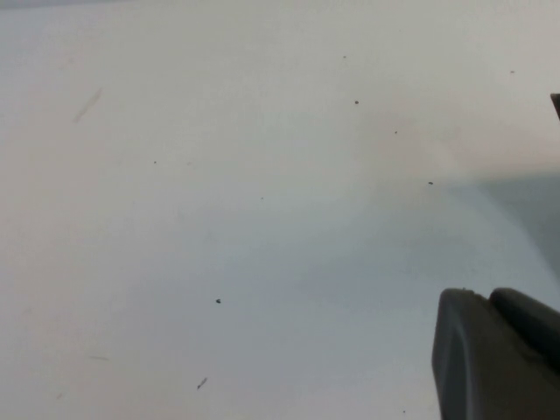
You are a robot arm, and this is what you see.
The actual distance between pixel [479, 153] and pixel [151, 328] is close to 226 mm.
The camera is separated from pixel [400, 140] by 354 mm.
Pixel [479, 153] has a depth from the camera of 337 mm.
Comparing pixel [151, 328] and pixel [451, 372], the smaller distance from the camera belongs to pixel [451, 372].
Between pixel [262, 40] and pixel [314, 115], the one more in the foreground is pixel [314, 115].
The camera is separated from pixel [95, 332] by 280 mm.
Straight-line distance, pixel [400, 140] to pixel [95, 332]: 223 mm.
